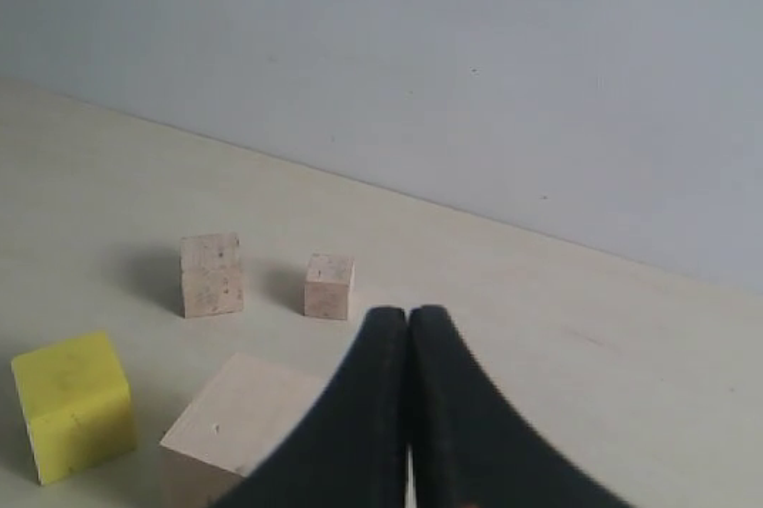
1. Please work out how wide the small wooden cube @ (330, 272) is.
(1) 7 cm
(2) 4 cm
(3) 25 cm
(4) 14 cm
2
2. Quick one: depth of the yellow cube @ (70, 382)?
(1) 46 cm
(2) 91 cm
(3) 181 cm
(4) 23 cm
1
3. Camera-to-small wooden cube @ (330, 272) range?
(1) 208 cm
(2) 61 cm
(3) 33 cm
(4) 113 cm
2
